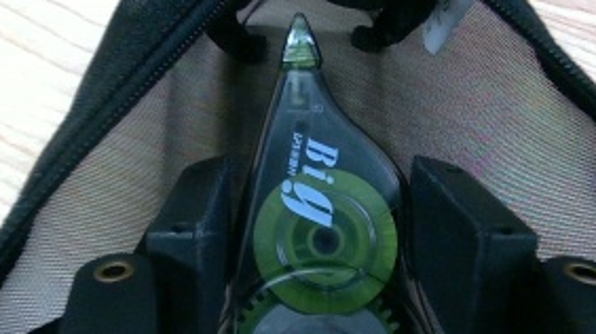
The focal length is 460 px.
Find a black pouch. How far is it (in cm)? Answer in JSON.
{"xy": [466, 94], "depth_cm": 15.1}
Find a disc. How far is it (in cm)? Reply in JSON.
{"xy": [326, 246], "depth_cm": 8.8}
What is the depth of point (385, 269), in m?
0.09
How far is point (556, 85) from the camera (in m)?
0.15
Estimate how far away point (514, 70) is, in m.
0.15
